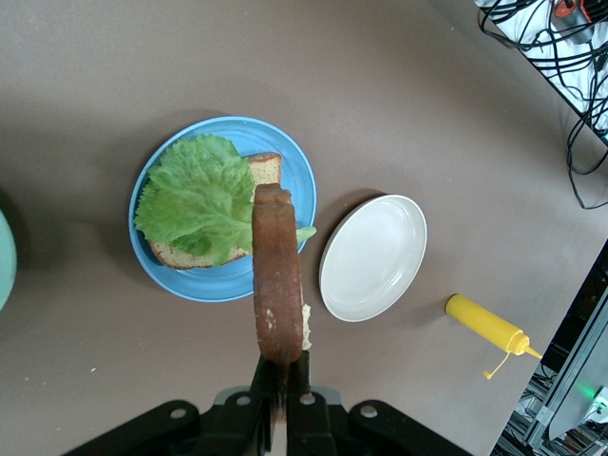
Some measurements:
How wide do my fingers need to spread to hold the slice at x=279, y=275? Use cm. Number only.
1.7
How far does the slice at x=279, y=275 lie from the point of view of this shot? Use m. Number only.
0.136
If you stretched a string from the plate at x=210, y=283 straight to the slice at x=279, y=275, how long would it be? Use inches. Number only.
11.3
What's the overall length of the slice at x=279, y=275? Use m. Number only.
0.081
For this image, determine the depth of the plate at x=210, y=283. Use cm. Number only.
40.3
